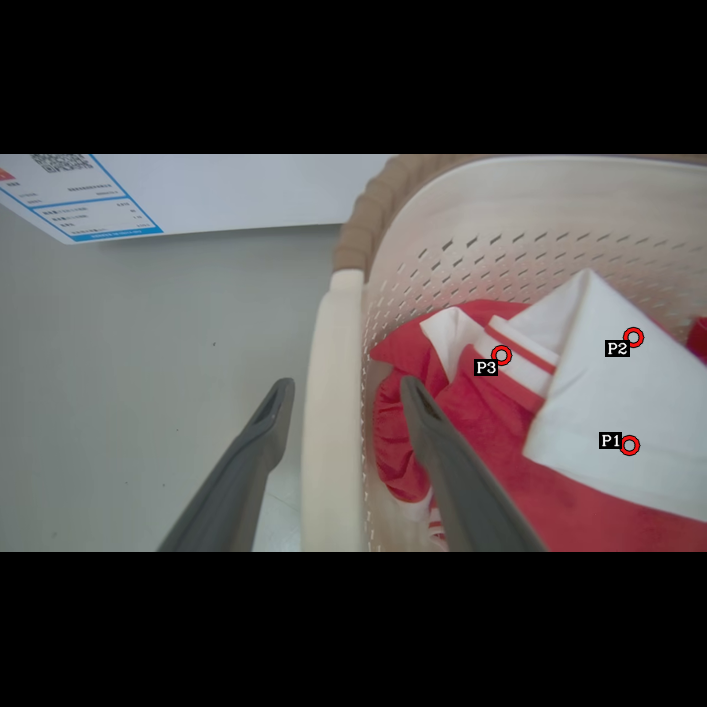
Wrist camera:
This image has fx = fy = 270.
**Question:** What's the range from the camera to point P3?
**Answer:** 129 millimeters.

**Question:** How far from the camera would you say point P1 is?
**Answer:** 97 millimeters.

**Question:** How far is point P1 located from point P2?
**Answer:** 41 millimeters.

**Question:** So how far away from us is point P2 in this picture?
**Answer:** 98 millimeters.

